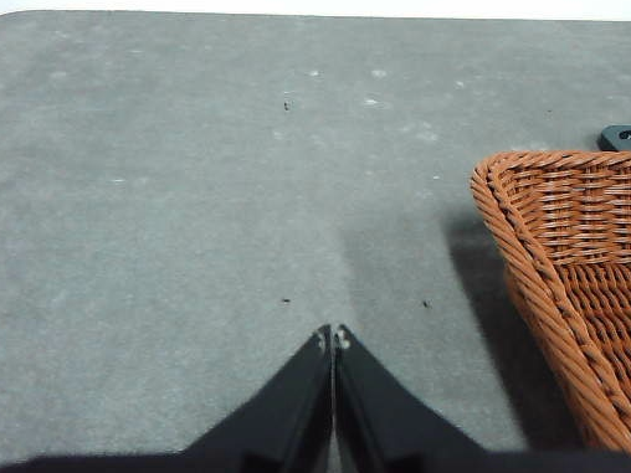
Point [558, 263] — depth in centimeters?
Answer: about 30.7 cm
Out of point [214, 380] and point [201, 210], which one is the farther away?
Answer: point [201, 210]
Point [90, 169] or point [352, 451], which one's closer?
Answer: point [352, 451]
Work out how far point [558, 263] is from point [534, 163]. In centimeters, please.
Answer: about 5.8 cm
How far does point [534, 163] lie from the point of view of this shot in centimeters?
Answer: about 29.3 cm
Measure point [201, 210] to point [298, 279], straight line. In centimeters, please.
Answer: about 9.0 cm
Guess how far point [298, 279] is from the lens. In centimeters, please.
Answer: about 30.8 cm
